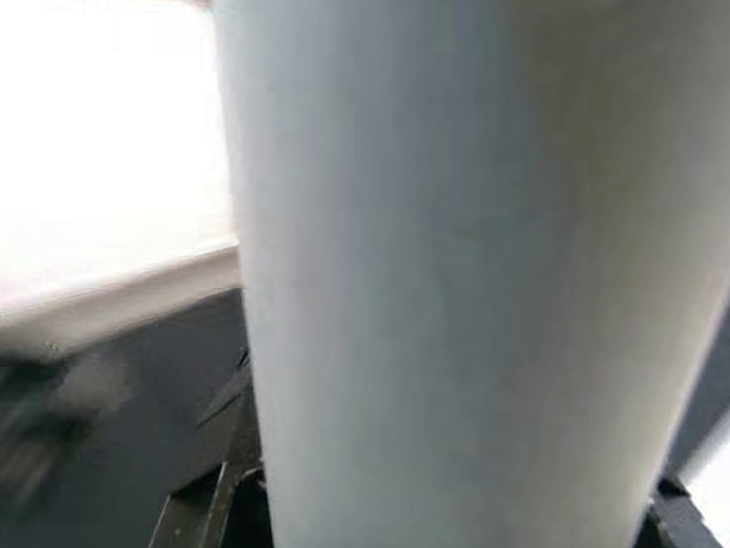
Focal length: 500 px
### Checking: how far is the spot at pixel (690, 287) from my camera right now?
The spot at pixel (690, 287) sits about 0.049 m away.

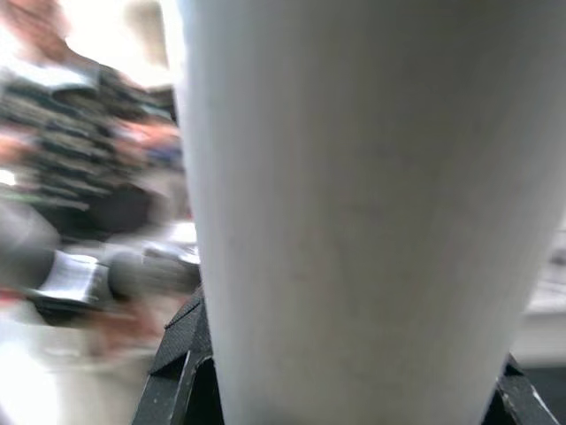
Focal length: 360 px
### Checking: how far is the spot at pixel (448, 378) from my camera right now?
The spot at pixel (448, 378) sits about 0.057 m away.

